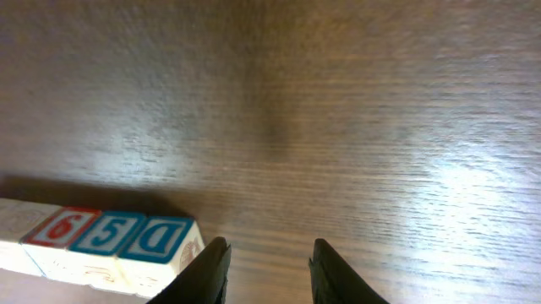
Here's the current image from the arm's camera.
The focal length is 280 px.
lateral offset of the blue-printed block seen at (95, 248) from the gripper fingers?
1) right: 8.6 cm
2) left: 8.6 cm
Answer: 2
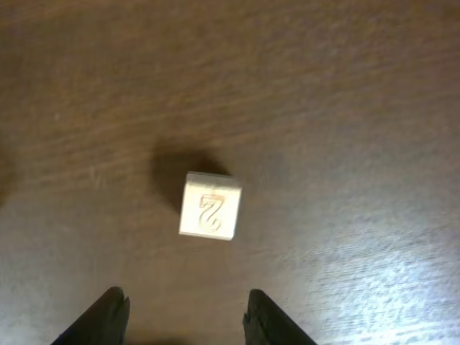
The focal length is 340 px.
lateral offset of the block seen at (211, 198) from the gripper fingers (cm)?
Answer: right: 1.5 cm
